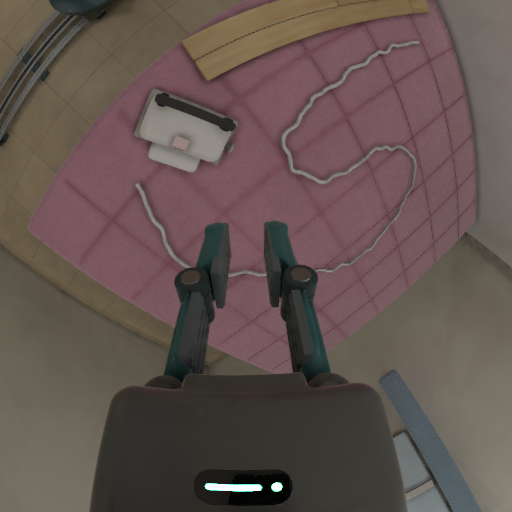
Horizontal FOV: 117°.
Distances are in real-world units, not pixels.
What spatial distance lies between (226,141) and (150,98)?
0.730 ft

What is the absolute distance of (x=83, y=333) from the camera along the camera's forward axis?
1455mm

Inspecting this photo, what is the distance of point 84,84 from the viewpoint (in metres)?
0.883

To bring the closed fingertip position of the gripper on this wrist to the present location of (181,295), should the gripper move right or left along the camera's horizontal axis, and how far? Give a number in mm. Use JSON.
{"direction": "left", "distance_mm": 26}

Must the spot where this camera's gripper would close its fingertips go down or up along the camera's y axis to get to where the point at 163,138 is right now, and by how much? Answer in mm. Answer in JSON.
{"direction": "up", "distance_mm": 266}

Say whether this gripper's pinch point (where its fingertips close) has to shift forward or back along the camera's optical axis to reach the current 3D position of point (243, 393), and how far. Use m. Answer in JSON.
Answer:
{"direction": "back", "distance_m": 0.083}

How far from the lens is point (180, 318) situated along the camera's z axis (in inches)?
3.39

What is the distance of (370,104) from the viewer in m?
0.640

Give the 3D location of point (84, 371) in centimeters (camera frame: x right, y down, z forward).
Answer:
(-113.4, 76.4, 125.7)

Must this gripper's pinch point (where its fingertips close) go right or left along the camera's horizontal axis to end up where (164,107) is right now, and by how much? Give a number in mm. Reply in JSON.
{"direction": "left", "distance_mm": 197}

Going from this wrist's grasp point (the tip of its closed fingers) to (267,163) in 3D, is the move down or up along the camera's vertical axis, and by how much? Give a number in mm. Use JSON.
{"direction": "up", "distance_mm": 263}

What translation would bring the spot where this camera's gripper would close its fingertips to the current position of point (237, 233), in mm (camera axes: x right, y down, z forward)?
(-53, -70, 646)

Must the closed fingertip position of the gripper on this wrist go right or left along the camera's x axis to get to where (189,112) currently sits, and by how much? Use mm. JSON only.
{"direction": "left", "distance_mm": 123}

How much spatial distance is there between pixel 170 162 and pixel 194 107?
17.7 cm

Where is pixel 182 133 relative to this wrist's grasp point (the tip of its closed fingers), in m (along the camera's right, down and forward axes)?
(-0.162, -0.278, 0.369)

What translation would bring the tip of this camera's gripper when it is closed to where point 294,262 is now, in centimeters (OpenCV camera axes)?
(2.2, 0.4, -2.5)

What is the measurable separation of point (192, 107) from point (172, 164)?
7.11 inches

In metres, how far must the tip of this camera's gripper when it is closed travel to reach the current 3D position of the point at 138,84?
0.598

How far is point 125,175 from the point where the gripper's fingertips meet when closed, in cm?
60.0

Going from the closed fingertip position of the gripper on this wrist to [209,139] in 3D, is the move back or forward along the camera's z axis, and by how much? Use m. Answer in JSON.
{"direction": "forward", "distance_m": 0.395}
